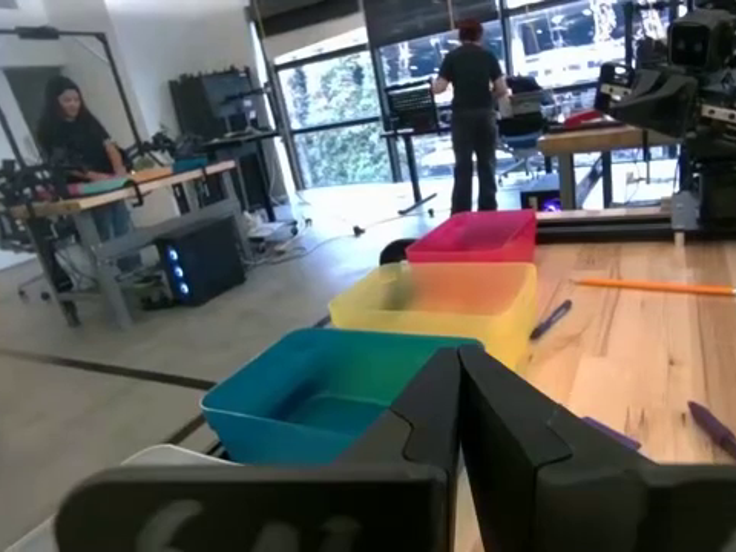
Input: Which of the spot at (x=128, y=341) and the spot at (x=216, y=112) is at the greater distance from the camera? Answer in a sentence.
Output: From the camera's viewpoint, the farther of the spot at (x=128, y=341) and the spot at (x=216, y=112) is the spot at (x=216, y=112).
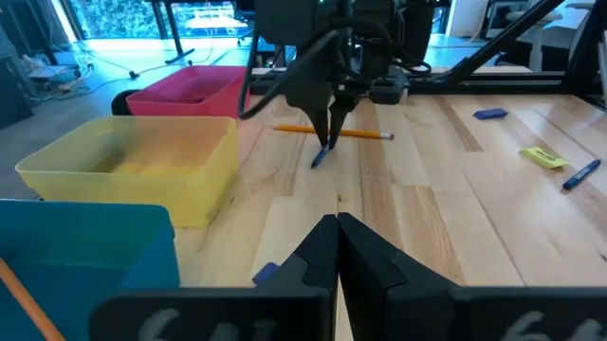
Input: Which of the spot at (x=131, y=22) and the spot at (x=218, y=262) is at the greater distance from the camera? Answer in a sentence.
Output: From the camera's viewpoint, the farther of the spot at (x=131, y=22) and the spot at (x=218, y=262) is the spot at (x=131, y=22).
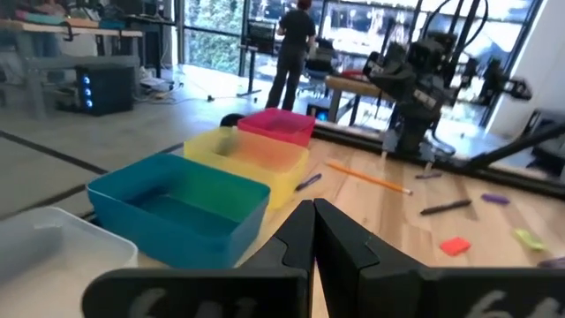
Input: Which of the spot at (x=112, y=156) and the spot at (x=83, y=37) is at the greater distance from the camera? Answer in a sentence.
Output: From the camera's viewpoint, the farther of the spot at (x=112, y=156) and the spot at (x=83, y=37) is the spot at (x=83, y=37).
